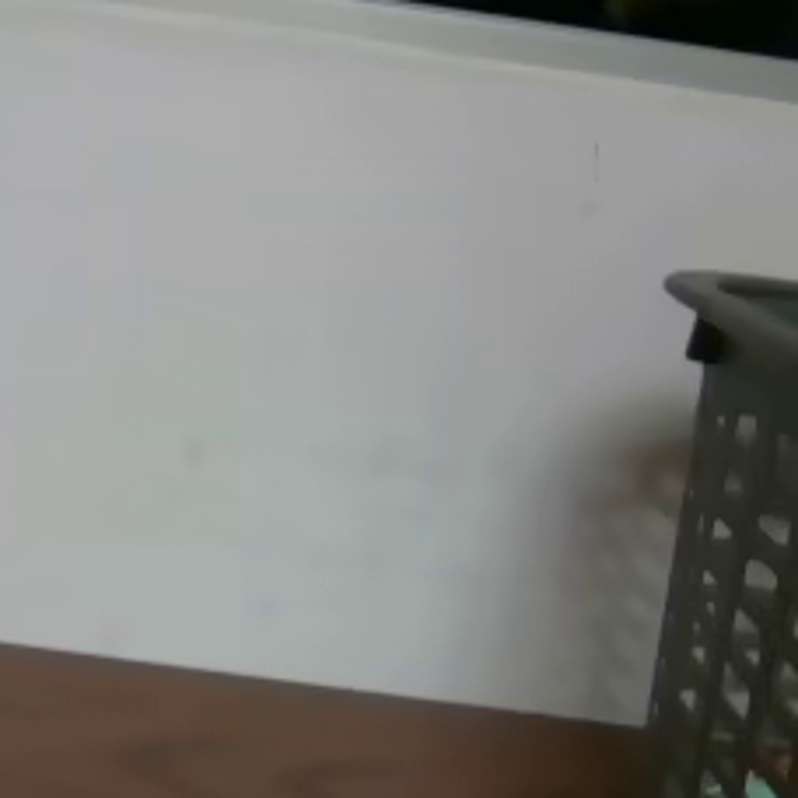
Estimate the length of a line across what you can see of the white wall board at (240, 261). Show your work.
True size ≈ 35.2 cm
Edge pixels: (185, 662), (272, 31)
Size in pixels = √((272 - 185)² + (662 - 31)²) = 637 px
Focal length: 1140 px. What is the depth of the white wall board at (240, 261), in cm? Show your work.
Depth = focal length × true size / size in pixels = 1140 × 35.2 / 637 = 63.0 cm
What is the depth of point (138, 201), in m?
0.592
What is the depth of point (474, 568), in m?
0.656
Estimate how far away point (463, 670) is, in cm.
67.8
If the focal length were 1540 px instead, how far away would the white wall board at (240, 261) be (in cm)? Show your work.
Depth = focal length × true size / size in pixels = 1540 × 35.2 / 637 = 85.1 cm
